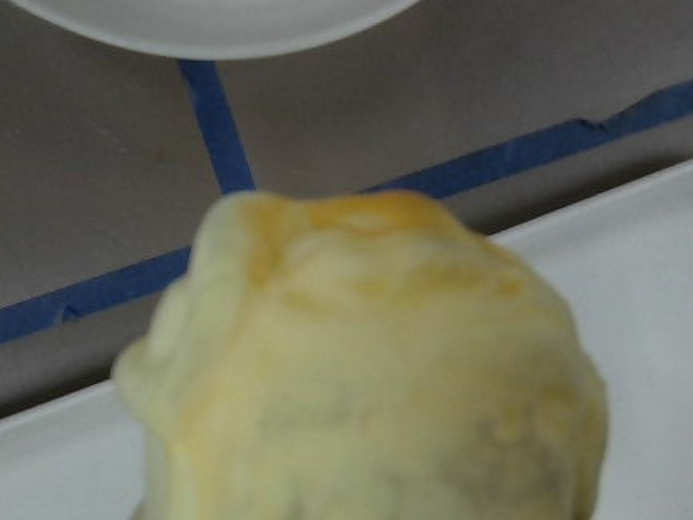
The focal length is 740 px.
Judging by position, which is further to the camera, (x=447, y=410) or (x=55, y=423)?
(x=55, y=423)

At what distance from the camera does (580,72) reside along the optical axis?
8.98 inches

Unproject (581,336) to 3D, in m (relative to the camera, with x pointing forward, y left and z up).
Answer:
(0.237, -0.073, -0.024)

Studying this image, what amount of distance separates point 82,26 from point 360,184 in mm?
88

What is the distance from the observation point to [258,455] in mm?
102

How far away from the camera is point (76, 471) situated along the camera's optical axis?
220mm

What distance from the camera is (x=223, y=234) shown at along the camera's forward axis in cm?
12.4

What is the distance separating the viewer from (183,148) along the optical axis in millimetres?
215

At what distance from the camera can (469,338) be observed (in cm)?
11.0

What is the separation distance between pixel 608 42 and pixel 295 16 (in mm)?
95

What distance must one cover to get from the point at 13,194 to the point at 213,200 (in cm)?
5.7

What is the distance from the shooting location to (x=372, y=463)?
101 millimetres

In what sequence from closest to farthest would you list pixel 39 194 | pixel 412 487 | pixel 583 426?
1. pixel 412 487
2. pixel 583 426
3. pixel 39 194

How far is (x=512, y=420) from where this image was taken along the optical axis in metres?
0.108

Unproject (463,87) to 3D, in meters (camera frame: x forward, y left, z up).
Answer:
(0.224, -0.034, 0.051)

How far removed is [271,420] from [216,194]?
0.411ft

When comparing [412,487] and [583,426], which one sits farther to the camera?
[583,426]

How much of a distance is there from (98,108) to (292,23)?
0.061 m

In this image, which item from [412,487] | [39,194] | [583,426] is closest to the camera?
[412,487]

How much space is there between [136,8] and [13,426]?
0.122m

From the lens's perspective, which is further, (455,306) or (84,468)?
(84,468)

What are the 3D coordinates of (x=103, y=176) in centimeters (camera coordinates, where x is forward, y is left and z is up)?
(21.3, 7.1, 2.4)

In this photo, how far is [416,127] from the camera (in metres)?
0.223
